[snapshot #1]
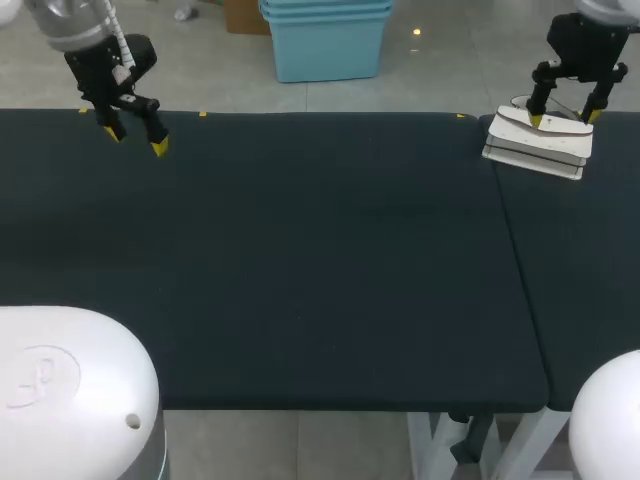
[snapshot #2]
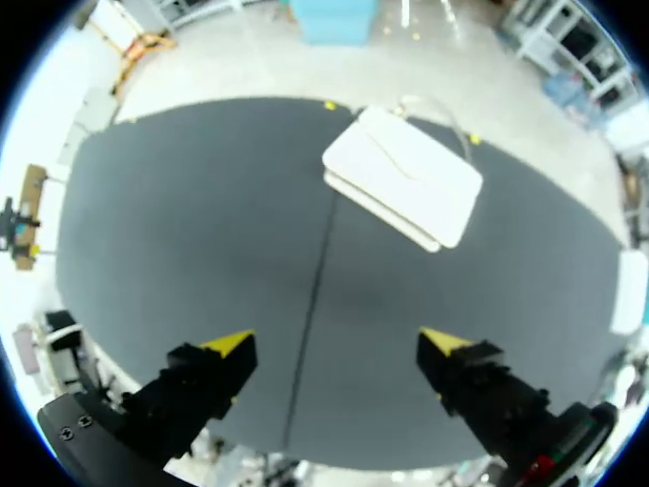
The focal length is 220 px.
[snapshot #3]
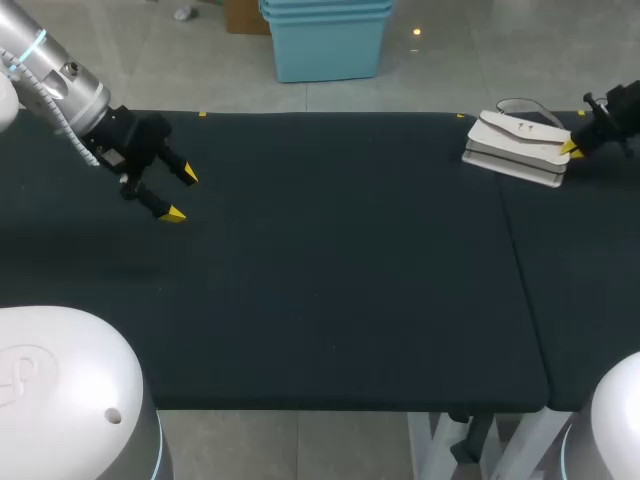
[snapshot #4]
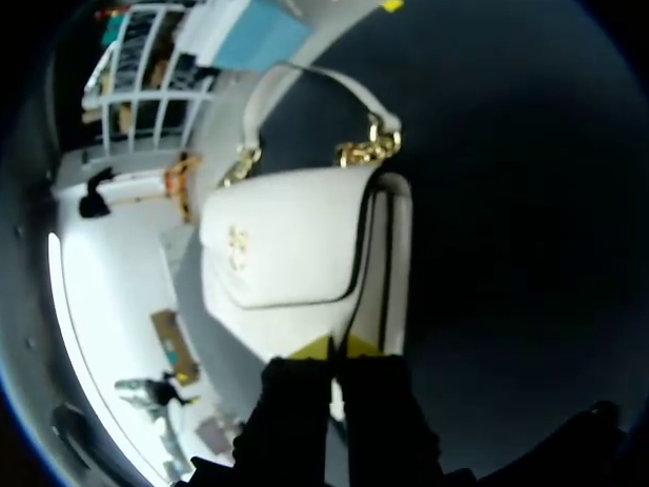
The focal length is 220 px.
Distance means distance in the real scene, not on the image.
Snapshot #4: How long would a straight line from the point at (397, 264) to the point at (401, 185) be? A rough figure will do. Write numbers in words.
forty-two millimetres
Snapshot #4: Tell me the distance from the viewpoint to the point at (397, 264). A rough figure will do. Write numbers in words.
one hundred eleven millimetres
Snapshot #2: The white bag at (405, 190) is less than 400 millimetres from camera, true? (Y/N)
Y
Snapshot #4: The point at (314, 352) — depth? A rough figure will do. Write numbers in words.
ninety-five millimetres
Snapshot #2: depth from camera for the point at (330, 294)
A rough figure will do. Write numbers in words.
three hundred seven millimetres
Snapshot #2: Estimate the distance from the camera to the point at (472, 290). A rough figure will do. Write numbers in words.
two hundred eighty-nine millimetres
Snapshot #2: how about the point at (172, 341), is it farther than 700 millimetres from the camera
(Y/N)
N
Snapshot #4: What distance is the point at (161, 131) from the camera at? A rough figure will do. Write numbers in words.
two thousand five hundred ninety-six millimetres
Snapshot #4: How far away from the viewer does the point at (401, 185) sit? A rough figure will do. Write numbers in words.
one hundred twelve millimetres
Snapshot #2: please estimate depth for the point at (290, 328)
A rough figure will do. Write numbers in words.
three hundred seven millimetres
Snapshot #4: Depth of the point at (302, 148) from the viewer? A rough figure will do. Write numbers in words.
one hundred sixty-seven millimetres
